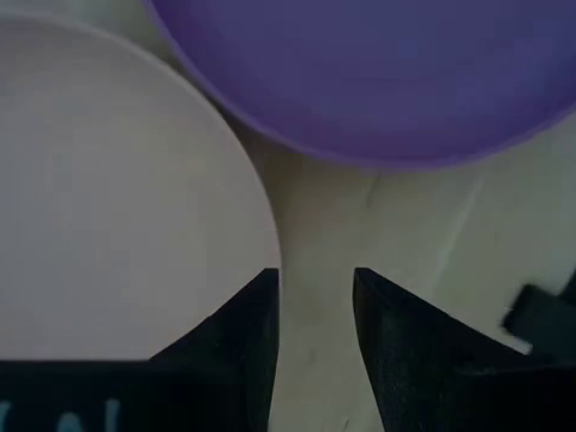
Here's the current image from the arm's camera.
distance from the point at <483, 61> to the purple plate @ <415, 72> is roughly 2.7 cm
Relative to the camera, the purple plate @ <415, 72> sits at a depth of 16.2 cm.
Between the point at <233, 287> and the point at <411, 60>, the one more in the foreground is the point at <411, 60>.
In camera coordinates, the point at <237, 144> has a depth of 16.1 cm.
The estimated depth of the point at <138, 279> from the camera is 18.6 cm.
The depth of the point at <185, 297> is 18.9 cm.
